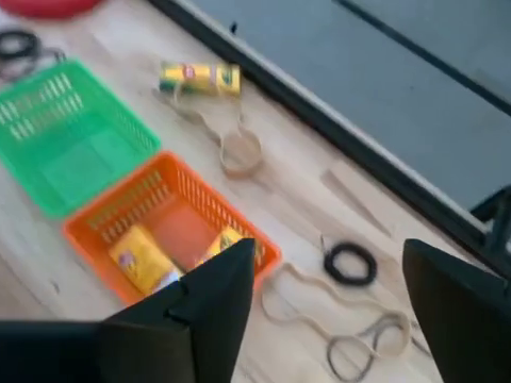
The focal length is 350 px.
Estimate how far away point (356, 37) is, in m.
1.853
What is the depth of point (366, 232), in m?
0.378
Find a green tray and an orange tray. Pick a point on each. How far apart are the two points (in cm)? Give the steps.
Green tray: pixel (68, 138), depth ≈ 38.0 cm
Orange tray: pixel (163, 198), depth ≈ 35.5 cm
Offset across the image ≈ 13.3 cm
Depth offset = 38.0 − 35.5 = 2.5 cm
Total distance = √(offset across the image² + depth offset²) = √(13.3² + 2.5²) = 13.5 cm
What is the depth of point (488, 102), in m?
1.751
